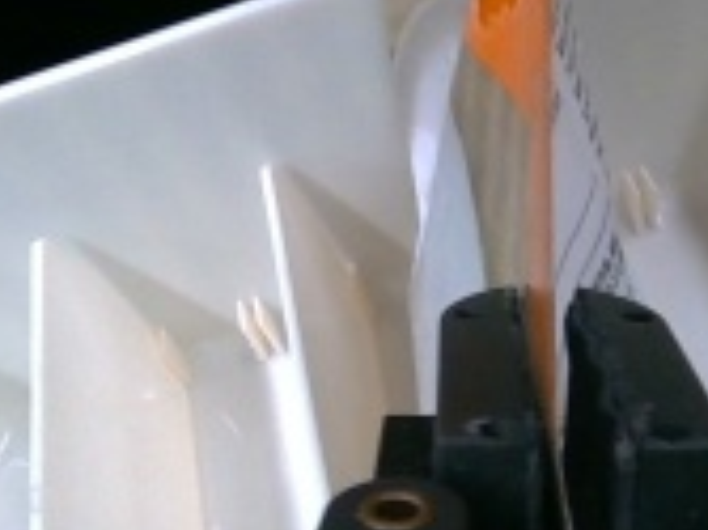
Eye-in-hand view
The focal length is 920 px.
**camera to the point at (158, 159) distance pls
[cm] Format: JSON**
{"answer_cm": 19.9}

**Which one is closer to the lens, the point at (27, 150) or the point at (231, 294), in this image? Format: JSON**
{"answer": "point at (27, 150)"}

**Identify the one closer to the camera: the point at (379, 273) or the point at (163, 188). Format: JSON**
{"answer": "point at (163, 188)"}

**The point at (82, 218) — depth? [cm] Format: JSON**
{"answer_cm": 20.6}

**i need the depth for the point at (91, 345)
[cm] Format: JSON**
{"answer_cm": 20.6}

